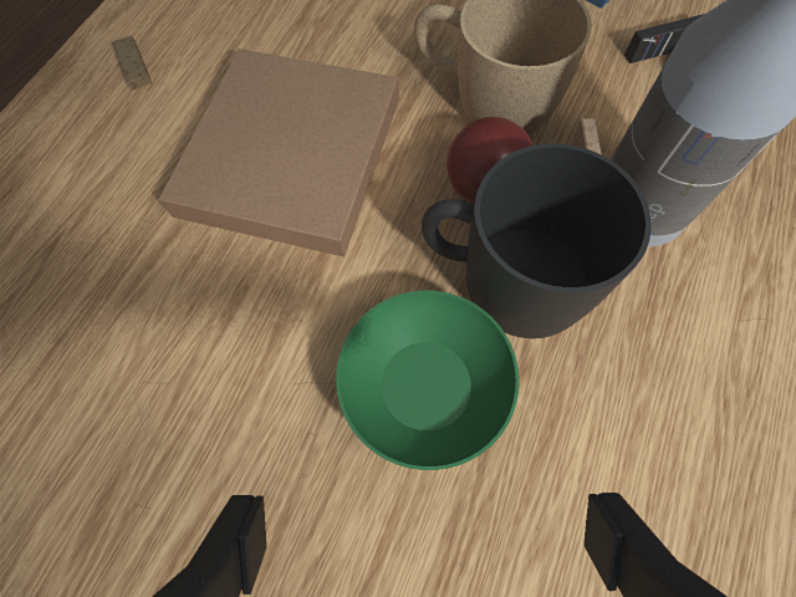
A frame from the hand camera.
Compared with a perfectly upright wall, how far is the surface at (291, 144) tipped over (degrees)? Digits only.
90
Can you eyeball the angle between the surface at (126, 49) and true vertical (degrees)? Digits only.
90
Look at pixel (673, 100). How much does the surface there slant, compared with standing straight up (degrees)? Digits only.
0
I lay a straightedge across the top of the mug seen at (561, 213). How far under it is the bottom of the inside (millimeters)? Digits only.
78
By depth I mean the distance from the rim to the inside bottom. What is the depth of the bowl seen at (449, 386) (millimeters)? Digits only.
26
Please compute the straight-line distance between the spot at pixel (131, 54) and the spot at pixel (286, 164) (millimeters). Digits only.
187
